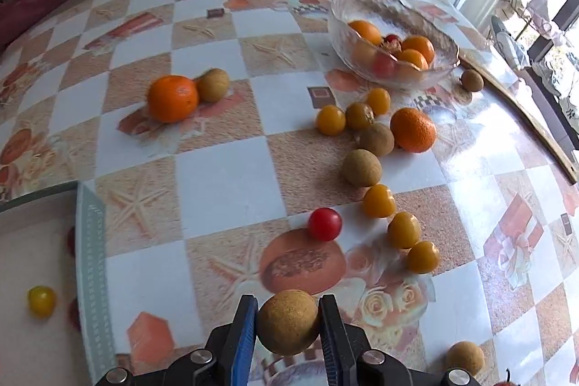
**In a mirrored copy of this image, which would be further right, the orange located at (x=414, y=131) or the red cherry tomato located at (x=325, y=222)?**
the red cherry tomato

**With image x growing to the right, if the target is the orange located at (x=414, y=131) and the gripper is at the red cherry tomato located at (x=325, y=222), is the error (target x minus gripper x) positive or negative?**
positive

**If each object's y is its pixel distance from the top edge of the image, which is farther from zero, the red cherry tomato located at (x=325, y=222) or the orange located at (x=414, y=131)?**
the red cherry tomato

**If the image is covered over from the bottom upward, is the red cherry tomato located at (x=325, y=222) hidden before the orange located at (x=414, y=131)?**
yes

